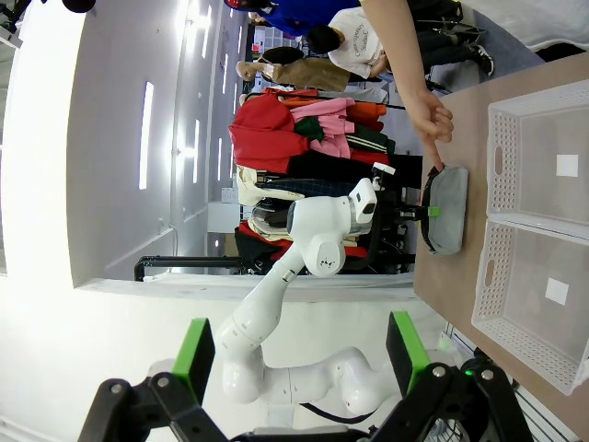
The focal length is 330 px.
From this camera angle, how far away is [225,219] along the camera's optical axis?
5754mm

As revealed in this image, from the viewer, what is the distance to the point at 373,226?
2.309ft

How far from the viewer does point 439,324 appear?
6.592 feet

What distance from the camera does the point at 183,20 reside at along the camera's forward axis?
3402mm

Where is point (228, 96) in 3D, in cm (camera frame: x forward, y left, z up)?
(606.2, 128.2, 251.4)

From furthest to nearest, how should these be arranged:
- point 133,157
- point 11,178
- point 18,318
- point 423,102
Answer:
point 133,157
point 18,318
point 11,178
point 423,102

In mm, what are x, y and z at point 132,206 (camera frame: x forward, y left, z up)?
(2717, 1430, 172)

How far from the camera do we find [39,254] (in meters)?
1.694

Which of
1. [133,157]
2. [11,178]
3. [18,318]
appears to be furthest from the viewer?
[133,157]

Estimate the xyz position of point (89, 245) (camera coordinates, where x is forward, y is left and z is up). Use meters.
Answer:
(1.984, 1.400, -0.131)

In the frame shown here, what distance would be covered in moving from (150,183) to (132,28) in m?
1.533

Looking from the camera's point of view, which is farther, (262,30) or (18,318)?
(262,30)

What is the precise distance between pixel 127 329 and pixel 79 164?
1080 millimetres

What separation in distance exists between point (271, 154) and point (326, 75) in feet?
4.715

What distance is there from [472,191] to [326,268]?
0.388 meters

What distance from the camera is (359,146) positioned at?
5.968 feet

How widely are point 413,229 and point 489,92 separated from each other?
2310 millimetres

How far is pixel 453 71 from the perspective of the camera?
202.6 cm

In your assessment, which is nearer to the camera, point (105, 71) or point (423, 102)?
point (423, 102)

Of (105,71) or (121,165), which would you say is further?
(121,165)

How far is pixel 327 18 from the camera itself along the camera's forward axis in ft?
6.210

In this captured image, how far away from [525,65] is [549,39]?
48.88 inches

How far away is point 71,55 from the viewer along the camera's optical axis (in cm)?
153.0
